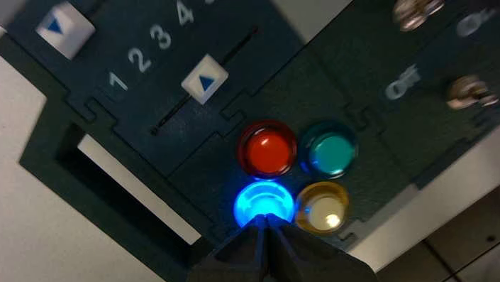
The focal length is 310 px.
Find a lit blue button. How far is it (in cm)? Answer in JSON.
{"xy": [264, 202], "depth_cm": 16.4}
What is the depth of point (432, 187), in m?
0.273
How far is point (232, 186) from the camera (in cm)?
16.7
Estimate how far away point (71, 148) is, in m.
0.166
